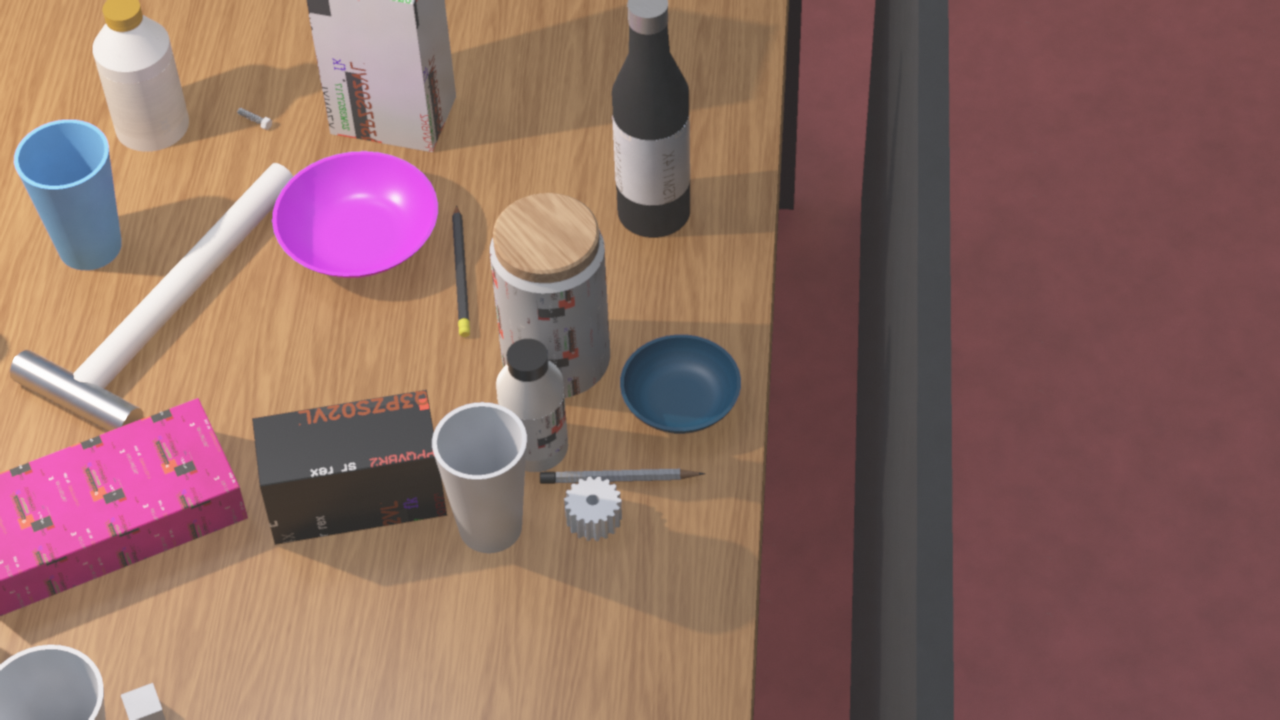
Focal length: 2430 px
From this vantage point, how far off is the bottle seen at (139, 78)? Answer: approximately 197 centimetres
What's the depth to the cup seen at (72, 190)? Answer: approximately 187 centimetres
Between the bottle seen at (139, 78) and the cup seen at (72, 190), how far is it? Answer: approximately 14 centimetres
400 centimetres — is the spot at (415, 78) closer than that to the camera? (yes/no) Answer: yes
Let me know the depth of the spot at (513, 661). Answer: approximately 172 centimetres
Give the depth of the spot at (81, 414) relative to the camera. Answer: approximately 185 centimetres
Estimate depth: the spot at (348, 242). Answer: approximately 196 centimetres
